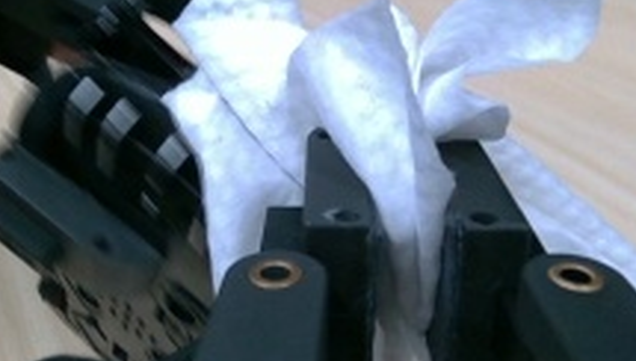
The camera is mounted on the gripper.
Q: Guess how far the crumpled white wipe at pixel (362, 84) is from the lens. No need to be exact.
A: 0.09 m
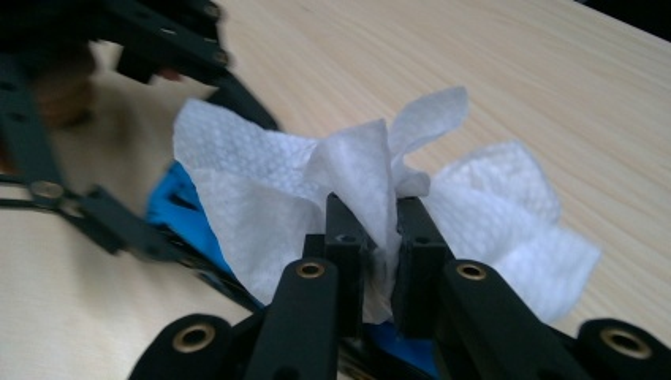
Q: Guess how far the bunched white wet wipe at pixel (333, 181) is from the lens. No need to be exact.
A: 0.09 m
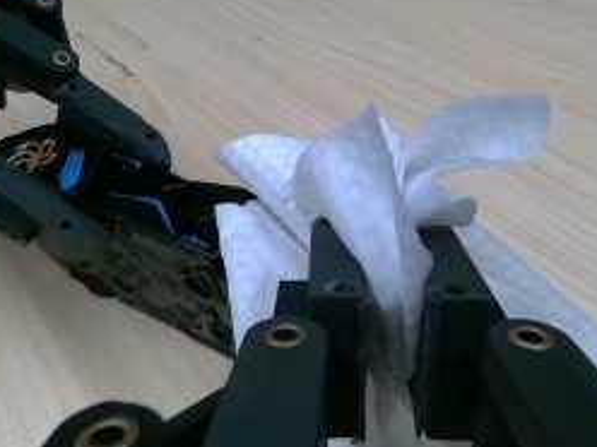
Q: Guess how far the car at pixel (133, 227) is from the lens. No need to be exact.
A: 0.15 m
